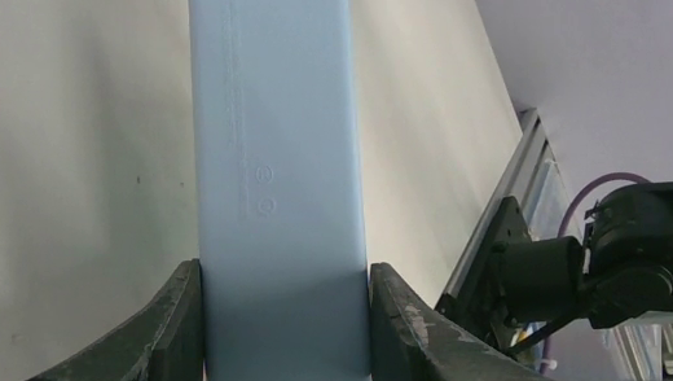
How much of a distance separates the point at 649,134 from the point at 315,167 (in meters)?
0.641

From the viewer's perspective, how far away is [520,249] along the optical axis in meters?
0.439

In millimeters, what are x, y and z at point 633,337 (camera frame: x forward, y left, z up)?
(865, -447, -223)

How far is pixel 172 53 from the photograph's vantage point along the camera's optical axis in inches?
9.07

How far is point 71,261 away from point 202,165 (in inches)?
2.82

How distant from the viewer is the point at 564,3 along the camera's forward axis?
636 mm

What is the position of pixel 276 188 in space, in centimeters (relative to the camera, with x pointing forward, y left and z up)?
(13.6, 1.5, 0.0)

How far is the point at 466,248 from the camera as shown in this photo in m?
0.436

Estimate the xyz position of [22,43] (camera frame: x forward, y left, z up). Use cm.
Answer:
(17.7, 10.3, 4.8)

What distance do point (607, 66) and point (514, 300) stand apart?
35.4cm

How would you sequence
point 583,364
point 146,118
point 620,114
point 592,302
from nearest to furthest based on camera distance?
1. point 146,118
2. point 592,302
3. point 583,364
4. point 620,114

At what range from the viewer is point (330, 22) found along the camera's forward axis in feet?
0.464

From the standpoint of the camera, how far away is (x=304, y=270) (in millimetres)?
134

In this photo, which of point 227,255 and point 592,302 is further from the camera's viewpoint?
point 592,302

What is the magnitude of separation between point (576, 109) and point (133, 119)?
0.601 metres

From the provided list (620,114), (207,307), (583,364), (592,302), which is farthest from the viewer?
(620,114)

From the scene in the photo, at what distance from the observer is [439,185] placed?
0.420 m

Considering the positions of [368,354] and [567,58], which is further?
[567,58]

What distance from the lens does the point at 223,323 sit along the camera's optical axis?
13.1cm

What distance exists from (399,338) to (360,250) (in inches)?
1.55

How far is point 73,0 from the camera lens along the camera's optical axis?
0.196 m

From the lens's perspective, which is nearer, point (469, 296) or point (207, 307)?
point (207, 307)

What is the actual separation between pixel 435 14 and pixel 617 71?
28.3cm
